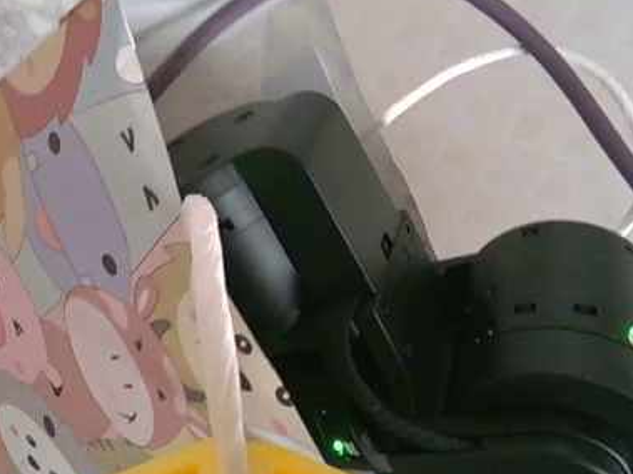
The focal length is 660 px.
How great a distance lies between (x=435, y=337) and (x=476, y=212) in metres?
0.518

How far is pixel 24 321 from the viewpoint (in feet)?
0.661

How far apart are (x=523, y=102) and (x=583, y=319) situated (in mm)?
524

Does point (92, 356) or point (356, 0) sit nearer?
point (92, 356)

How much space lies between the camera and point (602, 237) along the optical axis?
0.661ft

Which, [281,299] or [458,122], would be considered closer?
[281,299]

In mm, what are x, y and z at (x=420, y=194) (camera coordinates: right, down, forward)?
(108, -45, 722)

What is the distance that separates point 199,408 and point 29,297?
0.228ft

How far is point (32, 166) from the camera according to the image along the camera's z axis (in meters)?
0.169

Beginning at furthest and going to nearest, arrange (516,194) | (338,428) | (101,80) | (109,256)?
1. (516,194)
2. (338,428)
3. (109,256)
4. (101,80)

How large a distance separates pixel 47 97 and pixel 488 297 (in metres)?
0.130

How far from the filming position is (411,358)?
181 mm

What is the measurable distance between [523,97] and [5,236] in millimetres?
567

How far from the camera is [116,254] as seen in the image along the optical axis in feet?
0.541

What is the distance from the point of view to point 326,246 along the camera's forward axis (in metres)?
0.172

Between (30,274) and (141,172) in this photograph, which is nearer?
(141,172)

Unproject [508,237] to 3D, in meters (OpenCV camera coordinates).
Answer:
(0.058, 0.001, 0.209)

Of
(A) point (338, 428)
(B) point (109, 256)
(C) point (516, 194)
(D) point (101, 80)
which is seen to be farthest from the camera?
(C) point (516, 194)

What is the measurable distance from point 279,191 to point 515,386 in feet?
0.247

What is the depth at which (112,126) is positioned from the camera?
0.148 meters

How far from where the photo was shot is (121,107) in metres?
0.145

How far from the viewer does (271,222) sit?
0.570 feet

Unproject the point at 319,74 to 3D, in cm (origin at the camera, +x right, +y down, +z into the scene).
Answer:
(0.1, -5.8, 24.0)
